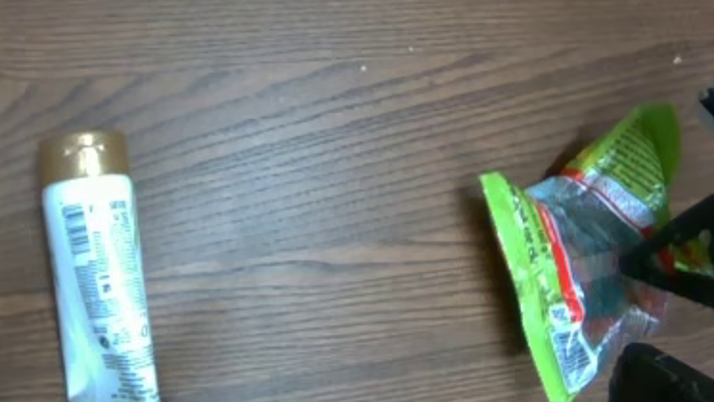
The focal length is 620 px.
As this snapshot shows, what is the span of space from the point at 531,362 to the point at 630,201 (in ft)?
0.404

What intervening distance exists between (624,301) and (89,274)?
326 millimetres

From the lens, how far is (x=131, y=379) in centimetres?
30.9

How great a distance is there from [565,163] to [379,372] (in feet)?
0.642

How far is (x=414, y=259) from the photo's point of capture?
411 millimetres

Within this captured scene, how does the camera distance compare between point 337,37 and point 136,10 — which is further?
point 337,37

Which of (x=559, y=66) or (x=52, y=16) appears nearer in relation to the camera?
(x=52, y=16)

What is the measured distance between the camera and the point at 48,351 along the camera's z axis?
0.333 metres

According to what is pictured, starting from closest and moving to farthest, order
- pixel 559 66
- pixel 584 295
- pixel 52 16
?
pixel 52 16 → pixel 584 295 → pixel 559 66

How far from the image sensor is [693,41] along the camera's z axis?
50.6cm

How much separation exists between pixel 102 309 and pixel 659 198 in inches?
14.16

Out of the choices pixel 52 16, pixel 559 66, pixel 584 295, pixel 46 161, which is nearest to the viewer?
pixel 46 161

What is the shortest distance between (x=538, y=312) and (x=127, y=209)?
0.247 meters

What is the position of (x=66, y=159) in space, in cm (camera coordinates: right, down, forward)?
(-15.6, -2.2, 31.6)

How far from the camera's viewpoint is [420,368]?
404 millimetres

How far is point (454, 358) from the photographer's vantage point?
1.352ft

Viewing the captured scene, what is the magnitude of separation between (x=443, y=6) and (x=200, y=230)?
230mm

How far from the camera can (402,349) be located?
15.82 inches

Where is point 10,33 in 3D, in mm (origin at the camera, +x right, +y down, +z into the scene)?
(-208, -100, 343)

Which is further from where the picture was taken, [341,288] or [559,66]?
[559,66]

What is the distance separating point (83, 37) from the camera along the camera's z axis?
35.7 centimetres

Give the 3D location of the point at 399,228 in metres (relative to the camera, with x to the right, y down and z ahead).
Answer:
(0.025, 0.017, 0.410)

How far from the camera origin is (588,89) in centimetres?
47.0
